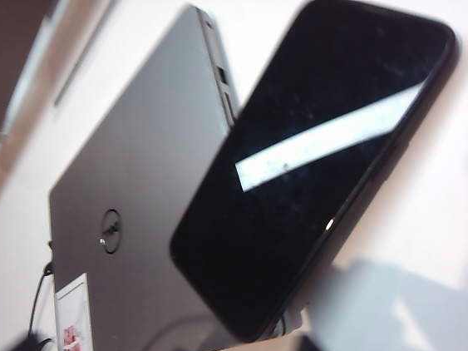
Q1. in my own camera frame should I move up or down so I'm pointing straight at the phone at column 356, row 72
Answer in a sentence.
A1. The answer is up.

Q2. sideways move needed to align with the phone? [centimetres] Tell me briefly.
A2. About 7.2 cm to the right, I think.

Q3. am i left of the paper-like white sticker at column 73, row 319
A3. no

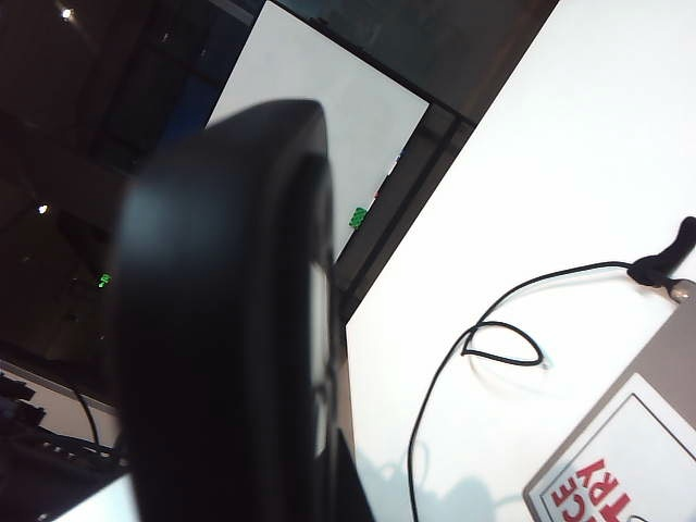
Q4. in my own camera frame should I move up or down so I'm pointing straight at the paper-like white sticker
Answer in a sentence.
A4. The answer is down.

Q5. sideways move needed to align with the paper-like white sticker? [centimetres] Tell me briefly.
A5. About 13.5 cm to the right, I think.

